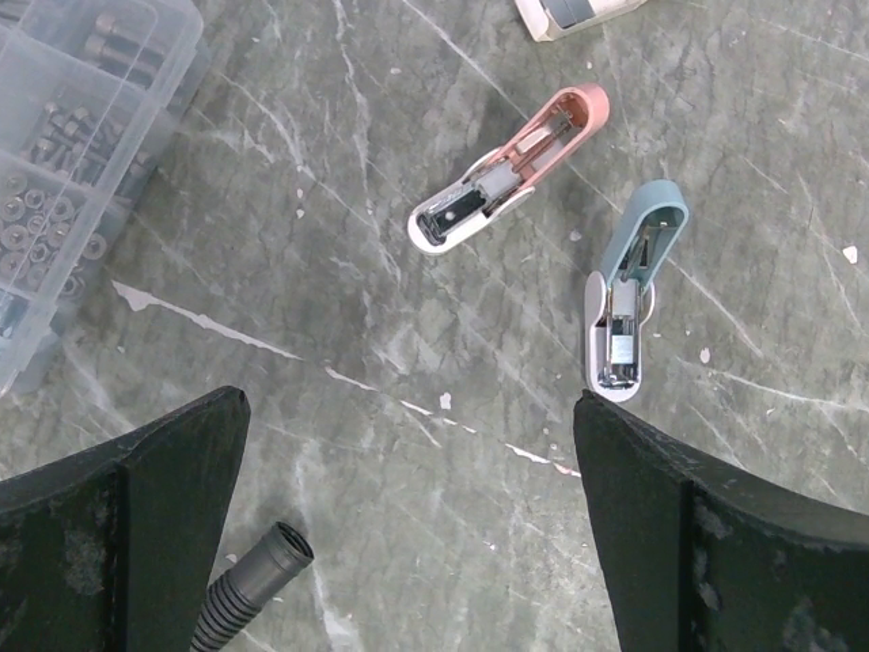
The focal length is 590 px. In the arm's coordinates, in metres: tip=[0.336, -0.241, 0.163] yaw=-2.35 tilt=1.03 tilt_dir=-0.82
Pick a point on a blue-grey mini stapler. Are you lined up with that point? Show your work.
Blue-grey mini stapler: at (618, 285)
Going straight down, the gripper lands at: (400, 405)
Gap right in the picture ~ 0.107 m
Gap up in the picture ~ 0.059 m
Picture right, in the arm's axes = (cos(yaw), sin(yaw)) = (cos(-2.35), sin(-2.35)) = (-0.703, -0.711)
Picture up, in the arm's axes = (-sin(yaw), cos(yaw)) = (0.711, -0.703)
Move = gap right * picture right + gap up * picture up = 0.107 * (-0.703, -0.711) + 0.059 * (0.711, -0.703) = (-0.033, -0.118) m
New position = tip + move = (0.336, -0.241) + (-0.033, -0.118) = (0.303, -0.359) m
Distance to move = sqrt((-0.033)**2 + (-0.118)**2) = 0.123 m
Lined up (within 0.02 m)? 0.123 >= 0.02, so no
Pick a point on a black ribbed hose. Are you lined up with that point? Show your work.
Black ribbed hose: at (279, 557)
Going straight down, the gripper lands at: (400, 405)
Gap right in the picture ~ -0.053 m
Gap up in the picture ~ -0.069 m
Picture right, in the arm's axes = (cos(yaw), sin(yaw)) = (cos(-2.35), sin(-2.35)) = (-0.703, -0.711)
Picture up, in the arm's axes = (-sin(yaw), cos(yaw)) = (0.711, -0.703)
Move = gap right * picture right + gap up * picture up = -0.053 * (-0.703, -0.711) + (-0.069) * (0.711, -0.703) = (-0.012, 0.086) m
New position = tip + move = (0.336, -0.241) + (-0.012, 0.086) = (0.324, -0.155) m
Distance to move = sqrt((-0.012)**2 + 0.086**2) = 0.087 m
Lined up (within 0.02 m)? 0.087 >= 0.02, so no
